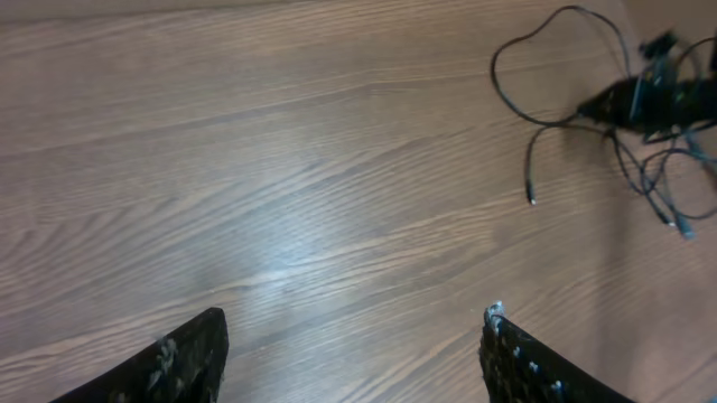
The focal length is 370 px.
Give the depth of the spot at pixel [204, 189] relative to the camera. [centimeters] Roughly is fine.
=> approx. 45cm
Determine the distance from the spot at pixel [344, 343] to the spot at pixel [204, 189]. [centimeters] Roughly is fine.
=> approx. 26cm
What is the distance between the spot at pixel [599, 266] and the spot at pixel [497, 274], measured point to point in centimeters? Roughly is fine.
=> approx. 20cm
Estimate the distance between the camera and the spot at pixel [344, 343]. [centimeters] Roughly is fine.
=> approx. 46cm
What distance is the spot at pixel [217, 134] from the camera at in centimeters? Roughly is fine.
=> approx. 47cm
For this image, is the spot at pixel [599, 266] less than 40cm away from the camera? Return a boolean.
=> false
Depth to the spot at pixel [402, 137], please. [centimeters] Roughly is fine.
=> approx. 55cm
